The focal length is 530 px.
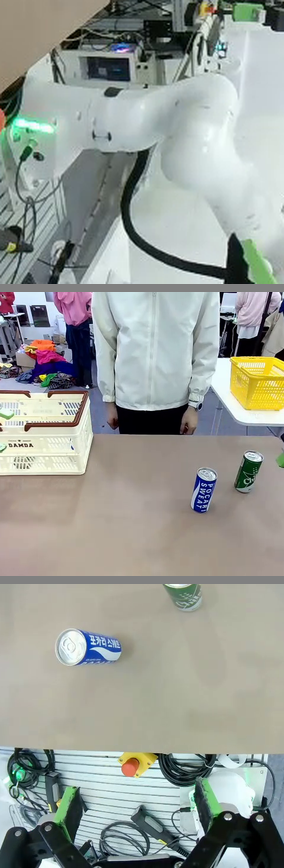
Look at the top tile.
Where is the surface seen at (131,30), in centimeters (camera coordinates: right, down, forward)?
(-5.1, -61.5, 288.3)

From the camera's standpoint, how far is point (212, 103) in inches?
32.16

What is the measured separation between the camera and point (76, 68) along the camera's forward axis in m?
3.063

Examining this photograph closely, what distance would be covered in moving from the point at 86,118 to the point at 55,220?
39.1 centimetres

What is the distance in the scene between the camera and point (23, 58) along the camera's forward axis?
2.270 ft

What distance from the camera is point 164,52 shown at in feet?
9.920

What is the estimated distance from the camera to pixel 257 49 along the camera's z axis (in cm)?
260.3

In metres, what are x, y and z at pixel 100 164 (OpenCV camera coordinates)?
(-0.308, 0.170, 3.958)

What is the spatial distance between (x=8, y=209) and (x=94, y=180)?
9.520 ft

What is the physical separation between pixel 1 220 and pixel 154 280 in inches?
113.50

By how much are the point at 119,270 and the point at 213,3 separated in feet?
6.638

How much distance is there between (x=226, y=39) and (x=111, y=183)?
5.576 feet

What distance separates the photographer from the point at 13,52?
66.7 centimetres

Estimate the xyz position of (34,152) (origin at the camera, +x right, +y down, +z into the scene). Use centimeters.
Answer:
(-19.8, 2.0, 95.2)

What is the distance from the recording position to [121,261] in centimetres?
135.8

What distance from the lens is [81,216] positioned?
12.108 feet

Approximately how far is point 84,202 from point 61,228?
2.519 metres

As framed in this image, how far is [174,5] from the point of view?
245.2cm
